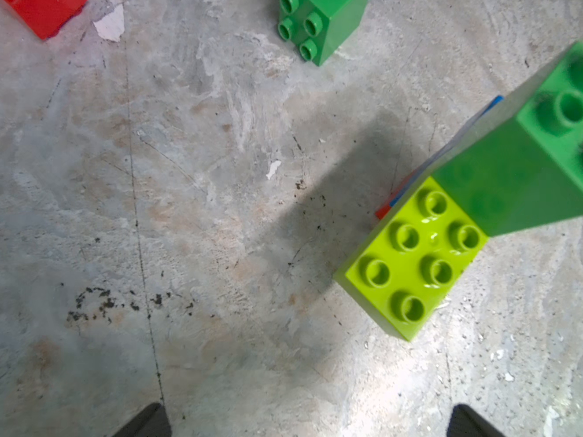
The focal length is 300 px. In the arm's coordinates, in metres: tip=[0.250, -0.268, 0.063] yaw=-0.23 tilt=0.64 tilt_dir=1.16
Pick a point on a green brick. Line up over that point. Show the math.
Green brick: pixel (552, 152)
Spot straight below the gripper: (294, 371)
Offset right in the image ≈ 0.054 m
Offset up in the image ≈ 0.066 m
Image right, in the arm's axes = (cos(yaw), sin(yaw)) = (cos(-0.23), sin(-0.23)) = (0.974, -0.228)
Image up, in the arm's axes = (-sin(yaw), cos(yaw)) = (0.228, 0.974)
Move = offset right × image right + offset up × image up = 0.054 × (0.974, -0.228) + 0.066 × (0.228, 0.974) = (0.068, 0.052) m
Target = tip + move = (0.250, -0.268) + (0.068, 0.052) = (0.318, -0.216) m
Distance to move = √(0.068² + 0.052²) = 0.086 m
Lined up before moving (within 0.02 m)? 0.086 ≥ 0.02, so no
